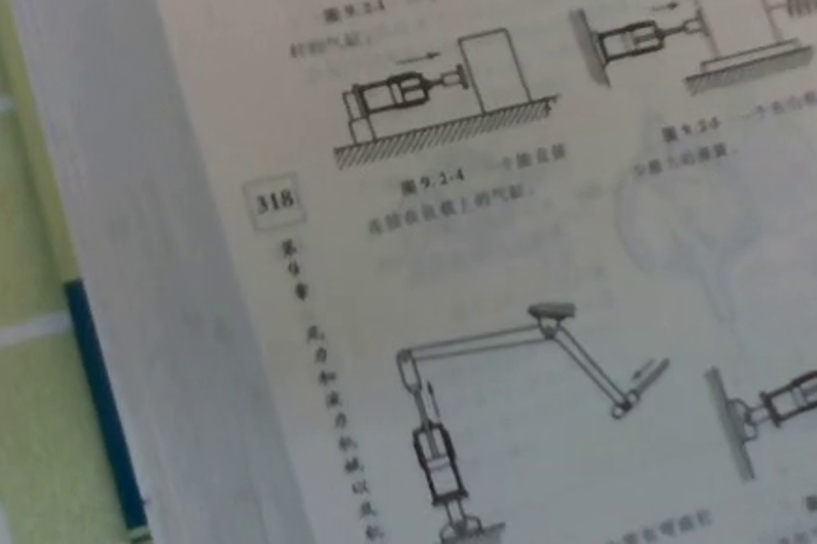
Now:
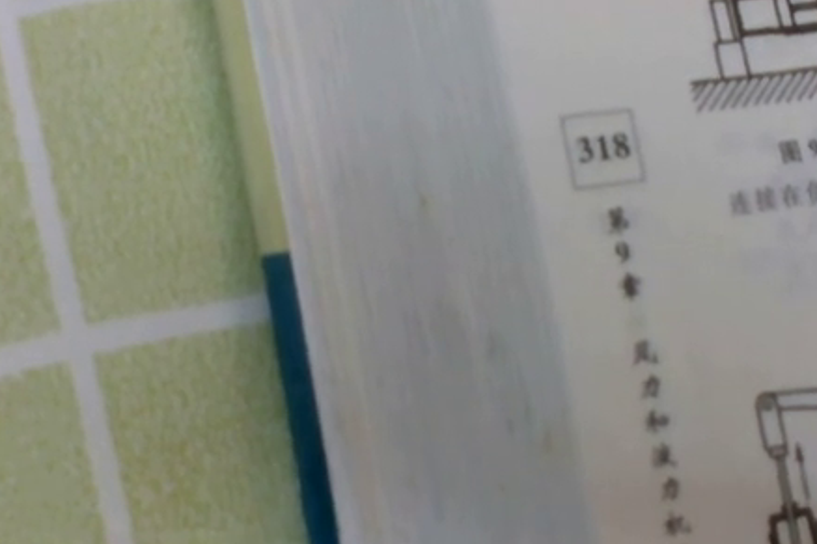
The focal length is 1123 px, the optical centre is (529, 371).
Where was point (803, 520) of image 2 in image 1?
[436, 431]
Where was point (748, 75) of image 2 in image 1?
[374, 139]
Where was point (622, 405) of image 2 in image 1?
[301, 369]
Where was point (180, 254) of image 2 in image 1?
[6, 290]
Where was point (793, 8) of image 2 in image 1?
[403, 91]
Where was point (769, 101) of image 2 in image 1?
[399, 155]
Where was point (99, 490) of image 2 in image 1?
out of view
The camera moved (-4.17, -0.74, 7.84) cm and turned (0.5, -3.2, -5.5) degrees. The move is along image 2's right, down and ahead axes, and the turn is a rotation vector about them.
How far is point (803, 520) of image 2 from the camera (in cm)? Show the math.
Same point in image 1: (436, 431)
Lens distortion: small
Without the rotation = (436, 431) rotated by (-0.5, 3.2, 5.5) degrees = (493, 434)
Shift in x = 493 - 803 = -310 px
Pixels from centre = 493 - 529 = -36 px
Depth = (focal length * move right - pixels from centre * move ahead) / shift = (1123 * (-4.17) - (-36) * 7.84) / (-310) = (-4682.91 - (-282.24)) / (-310) = -4400.67 / (-310) = 14.2 cm
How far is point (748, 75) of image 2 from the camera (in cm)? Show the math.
Same point in image 1: (374, 139)
Lens distortion: small
Without the rotation = (374, 139) rotated by (-0.5, 3.2, 5.5) degrees = (460, 140)
Shift in x = 460 - 748 = -288 px
Pixels from centre = 460 - 529 = -69 px
Depth = (focal length * move right - pixels from centre * move ahead) / shift = (1123 * (-4.17) - (-69) * 7.84) / (-288) = (-4682.91 - (-540.96)) / (-288) = -4141.95 / (-288) = 14.4 cm
